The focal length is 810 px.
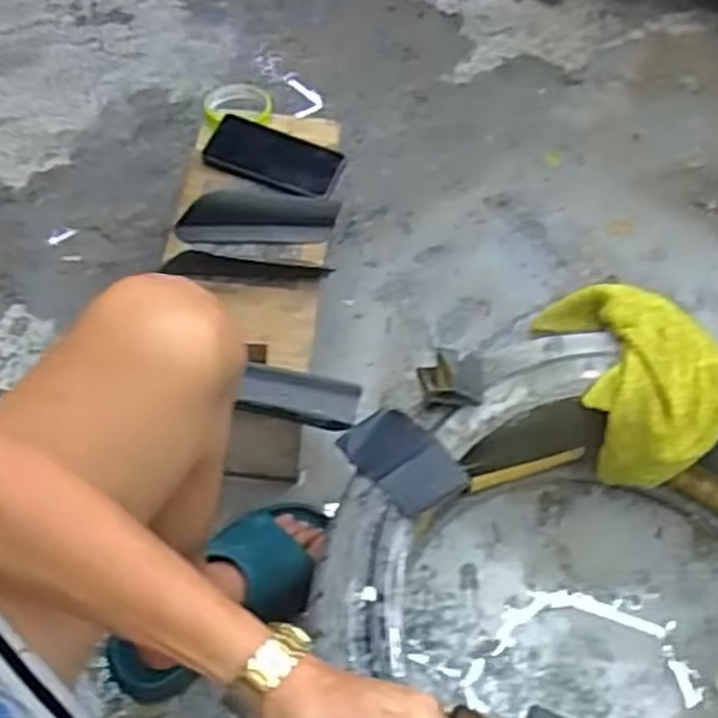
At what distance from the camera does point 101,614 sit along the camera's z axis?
0.454 m

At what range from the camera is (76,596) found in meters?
0.449

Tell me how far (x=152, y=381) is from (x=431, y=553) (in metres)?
0.507

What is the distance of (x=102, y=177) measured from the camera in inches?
47.39

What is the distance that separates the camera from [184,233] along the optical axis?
0.899m

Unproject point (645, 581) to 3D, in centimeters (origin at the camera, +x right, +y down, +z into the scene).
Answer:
(32.1, 24.8, 91.9)

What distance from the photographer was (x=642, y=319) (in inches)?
31.47

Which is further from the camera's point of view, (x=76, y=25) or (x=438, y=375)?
(x=76, y=25)

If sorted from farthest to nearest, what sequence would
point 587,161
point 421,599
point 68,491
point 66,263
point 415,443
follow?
point 587,161 → point 66,263 → point 421,599 → point 415,443 → point 68,491

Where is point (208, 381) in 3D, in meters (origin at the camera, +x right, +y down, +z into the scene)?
(-0.097, 0.014, 0.526)

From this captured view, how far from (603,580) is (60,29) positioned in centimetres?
119.9

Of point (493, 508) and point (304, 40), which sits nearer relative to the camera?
point (493, 508)

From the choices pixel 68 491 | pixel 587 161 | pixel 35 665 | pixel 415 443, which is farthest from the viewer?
pixel 587 161

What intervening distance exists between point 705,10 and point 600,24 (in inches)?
7.97

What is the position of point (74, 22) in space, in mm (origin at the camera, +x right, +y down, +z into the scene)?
(-481, -569, 1364)

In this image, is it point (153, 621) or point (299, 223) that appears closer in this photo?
point (153, 621)

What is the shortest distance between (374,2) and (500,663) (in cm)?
116.9

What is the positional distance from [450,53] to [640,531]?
2.972ft

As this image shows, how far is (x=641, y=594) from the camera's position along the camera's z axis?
89.6cm

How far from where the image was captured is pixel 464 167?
1.240 meters

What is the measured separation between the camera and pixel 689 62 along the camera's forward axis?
1432 millimetres

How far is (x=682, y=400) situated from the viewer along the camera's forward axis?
2.478 ft

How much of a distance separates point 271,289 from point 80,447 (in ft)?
1.368
